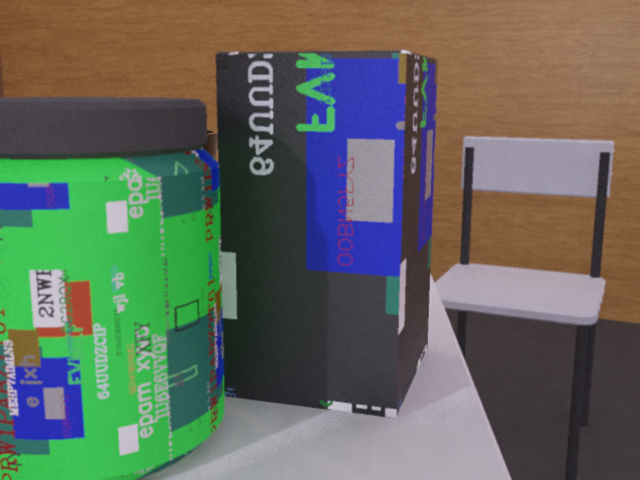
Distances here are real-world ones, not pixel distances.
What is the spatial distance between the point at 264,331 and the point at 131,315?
7.2 centimetres

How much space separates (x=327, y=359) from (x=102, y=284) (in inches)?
3.66

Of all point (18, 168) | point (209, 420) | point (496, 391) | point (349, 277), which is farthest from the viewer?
point (496, 391)

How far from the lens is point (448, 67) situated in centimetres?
333.0

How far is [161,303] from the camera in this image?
0.677 feet

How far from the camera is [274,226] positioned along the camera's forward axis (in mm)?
256

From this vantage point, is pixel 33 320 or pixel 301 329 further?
pixel 301 329

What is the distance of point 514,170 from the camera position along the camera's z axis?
7.147 feet

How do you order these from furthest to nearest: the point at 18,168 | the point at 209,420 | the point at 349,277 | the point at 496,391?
the point at 496,391, the point at 349,277, the point at 209,420, the point at 18,168

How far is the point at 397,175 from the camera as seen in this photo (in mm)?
240

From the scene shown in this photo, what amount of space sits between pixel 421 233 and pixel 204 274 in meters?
0.100

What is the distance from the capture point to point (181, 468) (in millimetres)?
224

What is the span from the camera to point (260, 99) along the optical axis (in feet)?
0.815

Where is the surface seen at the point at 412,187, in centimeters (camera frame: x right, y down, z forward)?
(3.2, -1.8, 26.0)

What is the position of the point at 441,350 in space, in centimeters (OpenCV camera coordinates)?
(5.3, 4.8, 32.5)

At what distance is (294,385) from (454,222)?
127.96 inches

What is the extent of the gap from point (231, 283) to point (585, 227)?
318.4 centimetres

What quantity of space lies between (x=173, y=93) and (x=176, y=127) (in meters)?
3.875

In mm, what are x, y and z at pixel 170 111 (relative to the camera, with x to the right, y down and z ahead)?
(-41, -35, 204)

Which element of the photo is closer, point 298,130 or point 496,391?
point 298,130

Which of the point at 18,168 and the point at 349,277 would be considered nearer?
the point at 18,168

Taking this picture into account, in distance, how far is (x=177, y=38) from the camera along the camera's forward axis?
3865 mm

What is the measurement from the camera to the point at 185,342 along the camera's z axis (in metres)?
0.215
